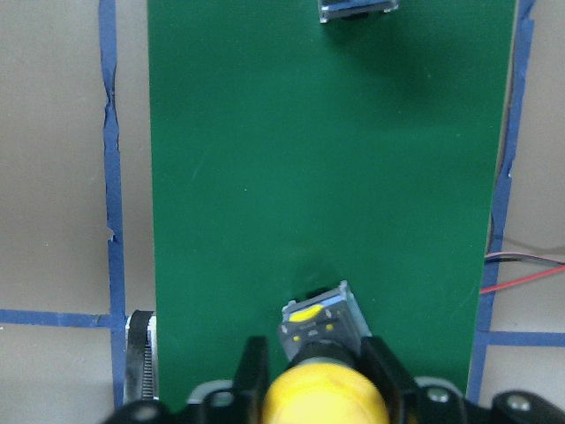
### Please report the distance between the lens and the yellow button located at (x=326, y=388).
About 115mm.

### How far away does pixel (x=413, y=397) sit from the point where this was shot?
About 111mm.

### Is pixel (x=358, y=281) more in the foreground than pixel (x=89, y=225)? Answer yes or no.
Yes.

